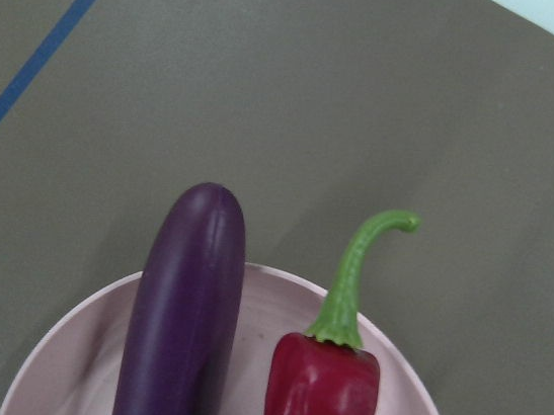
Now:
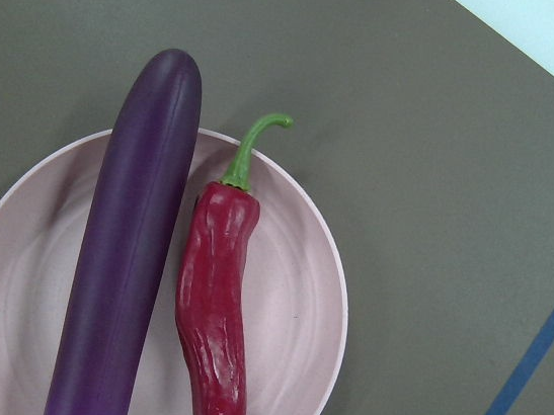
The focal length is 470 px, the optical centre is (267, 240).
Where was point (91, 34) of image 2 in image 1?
[125, 143]
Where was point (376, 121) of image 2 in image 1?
[479, 221]
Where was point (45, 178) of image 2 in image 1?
[74, 331]
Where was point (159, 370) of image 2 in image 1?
out of view
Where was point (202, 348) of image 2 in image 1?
out of view
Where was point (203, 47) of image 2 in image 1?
[252, 144]
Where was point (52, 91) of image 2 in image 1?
[85, 213]
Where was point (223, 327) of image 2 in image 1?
out of view
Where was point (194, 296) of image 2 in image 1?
out of view
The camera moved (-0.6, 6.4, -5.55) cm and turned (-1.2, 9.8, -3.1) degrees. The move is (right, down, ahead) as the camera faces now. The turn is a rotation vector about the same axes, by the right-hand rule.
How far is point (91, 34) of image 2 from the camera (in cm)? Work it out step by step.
Same point in image 1: (125, 143)
Lens distortion: small
Corrected for the turn = (125, 143) rotated by (1.2, -9.8, 3.1) degrees = (37, 115)
Shift in y = 115 − 34 = 81 px
Pixels from centre = 115 − 240 = -125 px
Depth = (focal length × move down − pixels from centre × move ahead) ÷ shift = (470 × 6.4 − (-125) × (-5.55)) ÷ 81 = (3008 − 693.75) ÷ 81 = 2314.25 ÷ 81 = 28.6 cm
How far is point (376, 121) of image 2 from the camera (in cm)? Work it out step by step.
Same point in image 1: (479, 221)
Lens distortion: small
Corrected for the turn = (479, 221) rotated by (1.2, -9.8, 3.1) degrees = (389, 221)
Shift in y = 221 − 121 = 100 px
Pixels from centre = 221 − 240 = -19 px
Depth = (focal length × move down − pixels from centre × move ahead) ÷ shift = (470 × 6.4 − (-19) × (-5.55)) ÷ 100 = (3008 − 105.45) ÷ 100 = 2902.55 ÷ 100 = 29.0 cm
